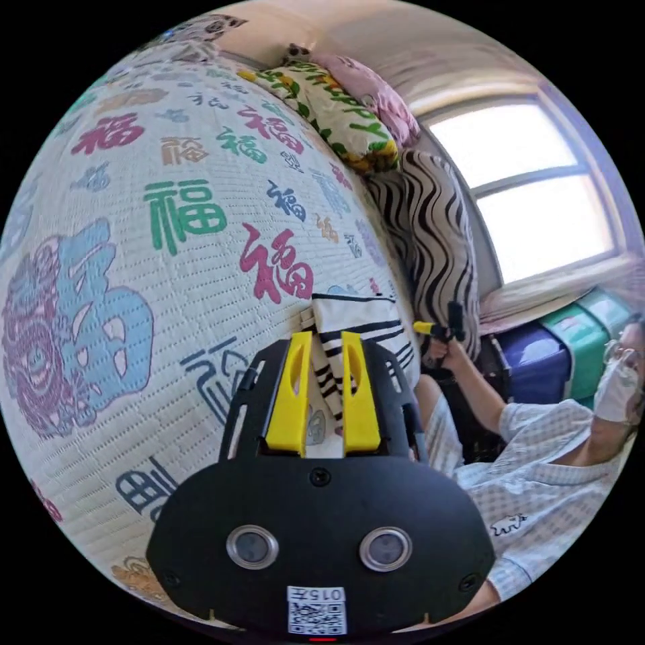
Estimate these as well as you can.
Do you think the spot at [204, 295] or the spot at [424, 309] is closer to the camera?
Out of the spot at [204, 295] and the spot at [424, 309], closest to the camera is the spot at [204, 295].
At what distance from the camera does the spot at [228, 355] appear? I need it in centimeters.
The spot at [228, 355] has a depth from the camera of 21.6cm.
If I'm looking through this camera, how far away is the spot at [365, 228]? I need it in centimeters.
From where the picture was taken, the spot at [365, 228] is about 58.0cm away.
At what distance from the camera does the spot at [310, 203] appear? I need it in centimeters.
The spot at [310, 203] appears at a camera distance of 36.2cm.
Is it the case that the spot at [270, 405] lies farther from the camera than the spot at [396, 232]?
No
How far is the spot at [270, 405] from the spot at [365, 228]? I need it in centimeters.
The spot at [365, 228] lies at a distance from the spot at [270, 405] of about 64.9cm.
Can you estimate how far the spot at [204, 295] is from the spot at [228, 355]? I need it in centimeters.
The direct distance between the spot at [228, 355] and the spot at [204, 295] works out to 7.9cm.
